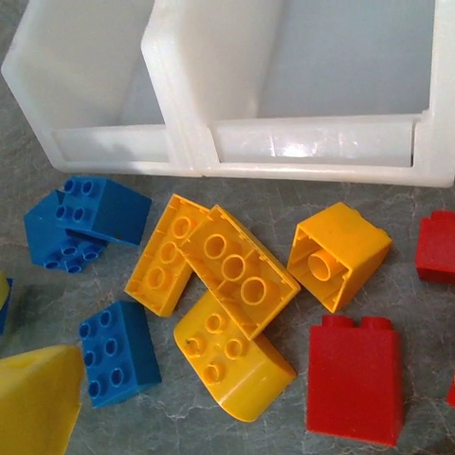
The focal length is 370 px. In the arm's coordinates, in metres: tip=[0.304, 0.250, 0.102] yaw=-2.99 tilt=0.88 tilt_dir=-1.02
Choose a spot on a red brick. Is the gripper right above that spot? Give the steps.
Red brick: at (355, 380)
Where the gripper would land: (332, 360)
Offset right in the picture ≈ 0.008 m
Offset up in the picture ≈ -0.006 m
Picture right, in the arm's axes = (cos(yaw), sin(yaw)) = (cos(-2.99), sin(-2.99)) = (-0.989, -0.151)
Picture up, in the arm's axes = (-sin(yaw), cos(yaw)) = (0.151, -0.989)
Move = offset right · picture right + offset up · picture up = 0.008 · (-0.989, -0.151) + (-0.006) · (0.151, -0.989) = (-0.009, 0.005) m
New position = tip + move = (0.304, 0.250) + (-0.009, 0.005) = (0.295, 0.255) m
Length of the move = √((-0.009)² + 0.005²) = 0.010 m
Lined up (within 0.02 m)? 0.010 < 0.02, so yes
